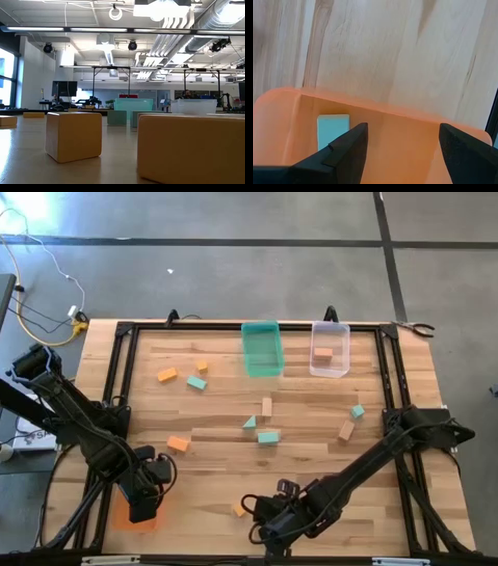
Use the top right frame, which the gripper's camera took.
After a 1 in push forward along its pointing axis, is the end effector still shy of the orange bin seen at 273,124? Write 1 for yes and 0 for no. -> 1
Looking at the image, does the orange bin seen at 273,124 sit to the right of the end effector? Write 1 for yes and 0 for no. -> 0
